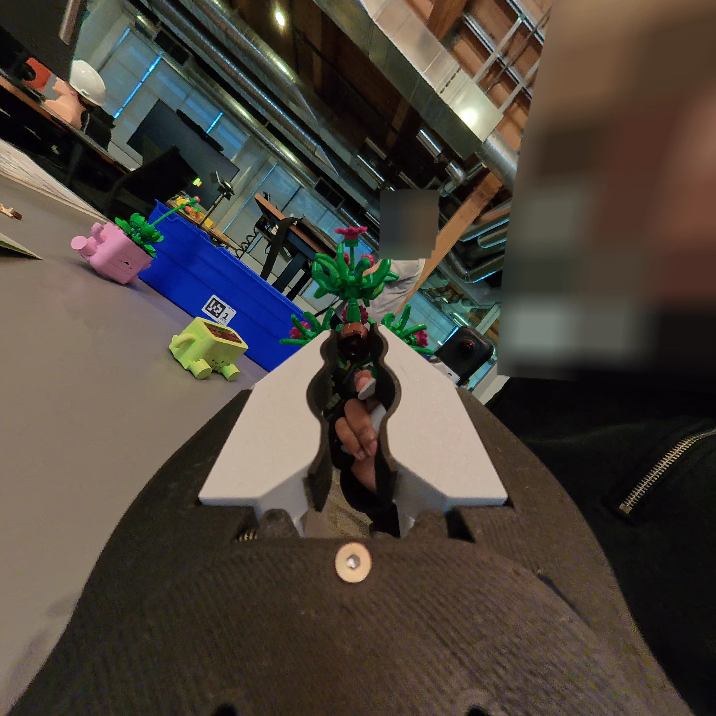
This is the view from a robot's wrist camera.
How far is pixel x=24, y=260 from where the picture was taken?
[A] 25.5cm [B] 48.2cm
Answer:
[A]
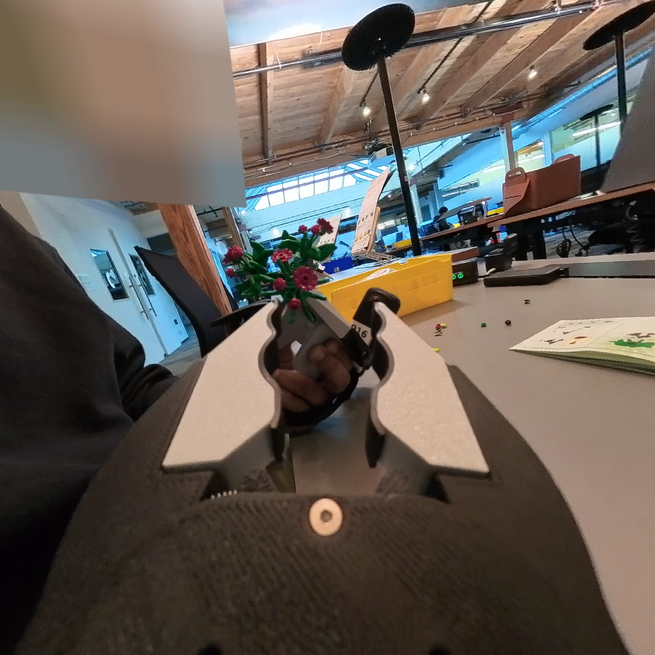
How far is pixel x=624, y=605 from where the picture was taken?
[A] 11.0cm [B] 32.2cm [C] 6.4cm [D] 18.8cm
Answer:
[A]
